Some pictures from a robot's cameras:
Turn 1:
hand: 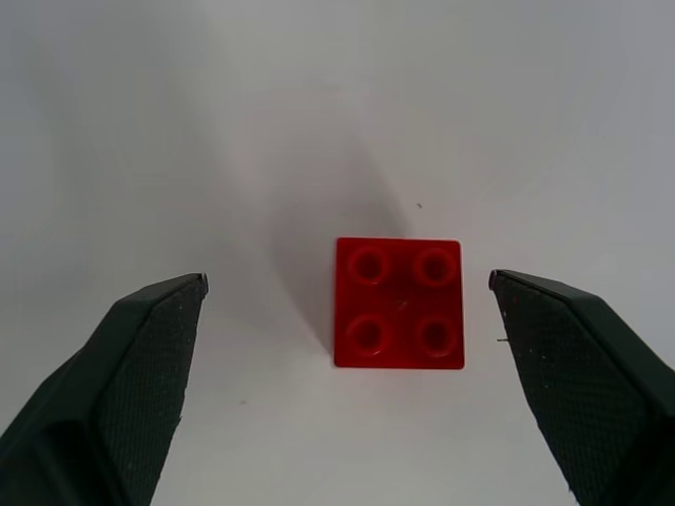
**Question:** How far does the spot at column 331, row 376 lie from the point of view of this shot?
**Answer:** About 12 cm.

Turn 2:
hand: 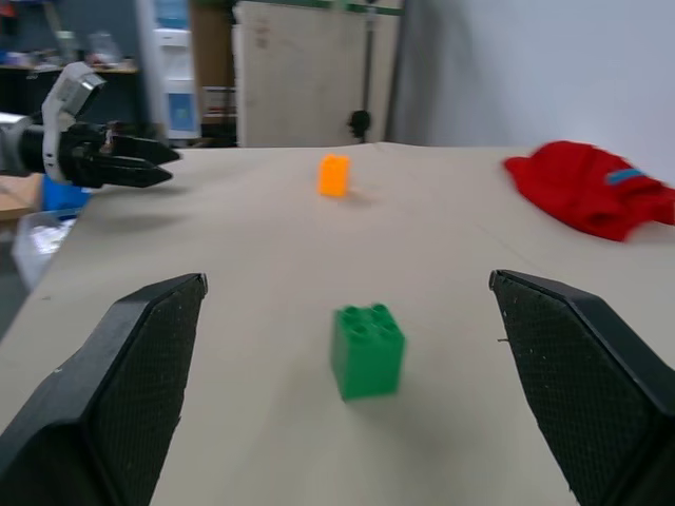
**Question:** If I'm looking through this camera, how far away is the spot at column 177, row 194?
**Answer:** About 46 cm.

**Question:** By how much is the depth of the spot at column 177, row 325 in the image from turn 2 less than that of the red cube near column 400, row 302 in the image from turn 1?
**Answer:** 2 cm.

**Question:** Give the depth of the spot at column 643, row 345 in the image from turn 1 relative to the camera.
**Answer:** About 7 cm.

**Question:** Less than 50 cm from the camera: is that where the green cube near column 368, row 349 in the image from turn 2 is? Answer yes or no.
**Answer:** Yes.

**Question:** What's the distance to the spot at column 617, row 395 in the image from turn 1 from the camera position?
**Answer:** About 6 cm.

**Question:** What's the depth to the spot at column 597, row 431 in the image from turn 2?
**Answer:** About 7 cm.

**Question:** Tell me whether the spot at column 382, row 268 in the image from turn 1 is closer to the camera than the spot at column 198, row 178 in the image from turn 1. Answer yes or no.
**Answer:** Yes.

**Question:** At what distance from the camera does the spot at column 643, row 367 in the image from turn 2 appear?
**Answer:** About 6 cm.

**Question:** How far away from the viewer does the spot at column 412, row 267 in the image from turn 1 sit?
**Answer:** About 11 cm.

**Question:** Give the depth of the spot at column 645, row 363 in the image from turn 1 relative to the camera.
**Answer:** About 6 cm.

